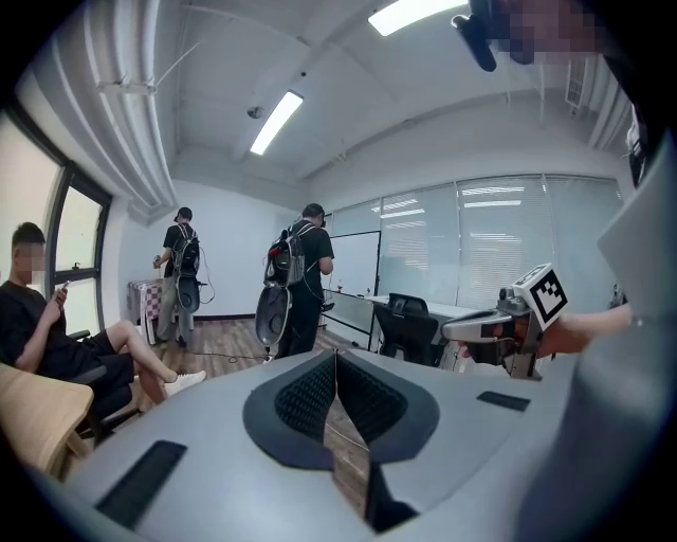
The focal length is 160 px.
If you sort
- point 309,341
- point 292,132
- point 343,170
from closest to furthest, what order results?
point 309,341, point 292,132, point 343,170

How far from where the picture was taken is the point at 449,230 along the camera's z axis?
1617mm

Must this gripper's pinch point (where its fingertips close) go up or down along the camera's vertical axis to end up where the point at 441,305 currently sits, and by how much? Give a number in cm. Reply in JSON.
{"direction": "down", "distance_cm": 30.3}

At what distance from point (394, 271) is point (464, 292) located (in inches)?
36.55

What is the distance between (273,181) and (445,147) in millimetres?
3169

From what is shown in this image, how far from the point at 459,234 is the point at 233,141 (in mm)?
3783

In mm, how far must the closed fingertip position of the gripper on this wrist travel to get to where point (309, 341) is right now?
1229

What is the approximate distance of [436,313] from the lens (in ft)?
3.647

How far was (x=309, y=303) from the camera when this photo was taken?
1162 mm

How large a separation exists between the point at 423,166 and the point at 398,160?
443 millimetres

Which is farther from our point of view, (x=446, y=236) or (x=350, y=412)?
(x=446, y=236)

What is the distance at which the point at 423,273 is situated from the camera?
5.987 feet

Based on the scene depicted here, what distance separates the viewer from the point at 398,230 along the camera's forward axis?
209.8 cm

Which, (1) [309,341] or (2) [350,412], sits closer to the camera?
(2) [350,412]

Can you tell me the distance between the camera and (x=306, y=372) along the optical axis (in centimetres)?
7.5

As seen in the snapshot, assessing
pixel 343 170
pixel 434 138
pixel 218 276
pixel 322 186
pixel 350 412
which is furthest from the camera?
pixel 322 186

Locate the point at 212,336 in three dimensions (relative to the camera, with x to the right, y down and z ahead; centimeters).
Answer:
(-183.2, 95.8, 193.4)

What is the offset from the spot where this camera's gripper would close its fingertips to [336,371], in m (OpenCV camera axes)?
(-0.007, 0.014, -0.012)

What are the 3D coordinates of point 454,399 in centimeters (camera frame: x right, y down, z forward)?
(4.6, 4.9, 4.3)

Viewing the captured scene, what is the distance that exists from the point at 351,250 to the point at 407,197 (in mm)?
1097

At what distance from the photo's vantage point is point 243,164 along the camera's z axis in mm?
2553

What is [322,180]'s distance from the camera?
3.303m

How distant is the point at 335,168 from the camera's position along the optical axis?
299.8 centimetres

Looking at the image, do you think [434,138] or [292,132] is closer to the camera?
[434,138]

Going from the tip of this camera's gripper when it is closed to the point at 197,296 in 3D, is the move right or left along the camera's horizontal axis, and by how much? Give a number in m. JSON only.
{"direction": "left", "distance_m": 1.543}

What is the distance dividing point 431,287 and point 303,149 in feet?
10.369

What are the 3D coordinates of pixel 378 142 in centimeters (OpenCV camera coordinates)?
(74.7, -225.4, 226.8)
